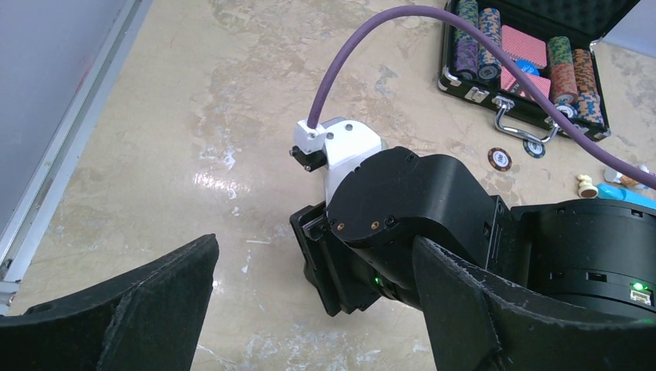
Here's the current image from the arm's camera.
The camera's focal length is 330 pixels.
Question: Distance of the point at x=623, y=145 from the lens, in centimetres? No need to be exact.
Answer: 59 centimetres.

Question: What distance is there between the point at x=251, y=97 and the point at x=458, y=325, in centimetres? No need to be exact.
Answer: 41 centimetres.

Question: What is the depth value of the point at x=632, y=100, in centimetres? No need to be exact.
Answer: 65 centimetres.

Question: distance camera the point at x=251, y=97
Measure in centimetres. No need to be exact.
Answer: 44 centimetres.

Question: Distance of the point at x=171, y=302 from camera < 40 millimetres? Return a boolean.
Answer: False

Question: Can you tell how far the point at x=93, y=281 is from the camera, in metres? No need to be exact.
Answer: 0.32 metres.

